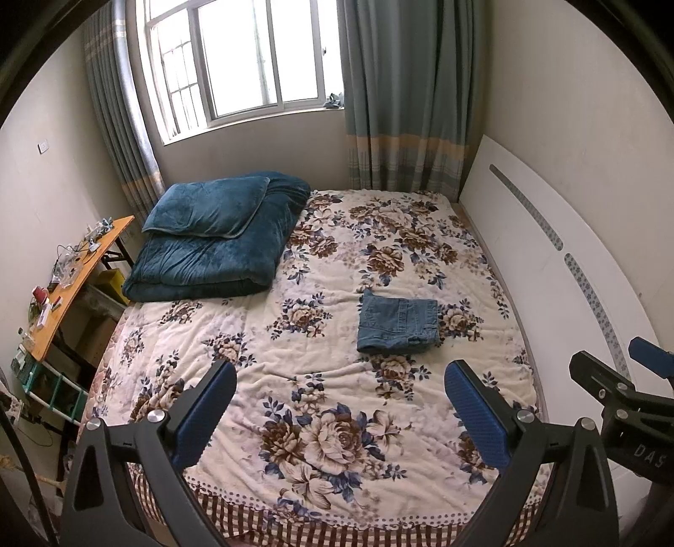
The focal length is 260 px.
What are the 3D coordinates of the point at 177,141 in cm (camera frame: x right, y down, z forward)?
(-123.5, -110.7, 145.7)

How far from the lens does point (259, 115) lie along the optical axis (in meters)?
1.436

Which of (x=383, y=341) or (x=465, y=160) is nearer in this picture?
(x=383, y=341)

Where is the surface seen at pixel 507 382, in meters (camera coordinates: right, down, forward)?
(0.571, 0.325, 0.692)

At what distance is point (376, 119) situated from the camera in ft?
4.157

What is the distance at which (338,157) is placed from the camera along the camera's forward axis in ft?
5.165

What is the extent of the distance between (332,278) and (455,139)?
3.723ft

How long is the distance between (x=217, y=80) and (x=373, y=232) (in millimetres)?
1581

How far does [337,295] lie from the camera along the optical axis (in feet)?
3.253

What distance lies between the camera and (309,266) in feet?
3.624

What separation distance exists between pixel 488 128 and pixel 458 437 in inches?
62.19

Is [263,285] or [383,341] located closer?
[383,341]

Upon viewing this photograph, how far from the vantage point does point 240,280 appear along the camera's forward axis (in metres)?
0.986

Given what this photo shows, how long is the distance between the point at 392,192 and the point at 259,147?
95.6cm

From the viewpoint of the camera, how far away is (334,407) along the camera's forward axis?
703 millimetres

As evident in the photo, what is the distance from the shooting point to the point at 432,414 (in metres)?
0.661

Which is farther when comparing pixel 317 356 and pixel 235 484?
pixel 317 356

